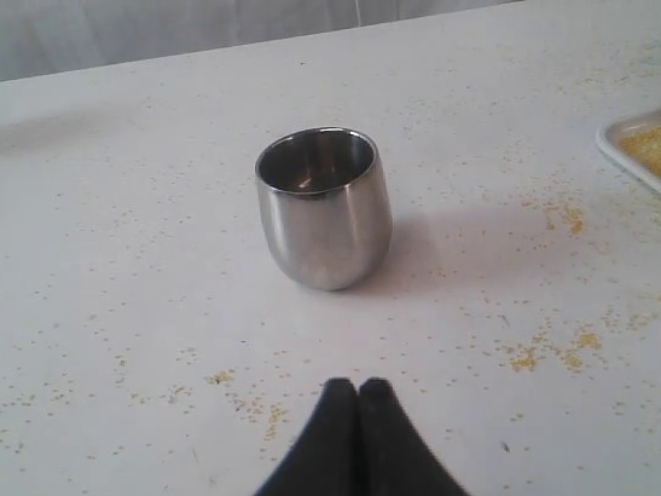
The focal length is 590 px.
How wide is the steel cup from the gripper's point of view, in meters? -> 0.073
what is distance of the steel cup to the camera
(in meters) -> 0.305
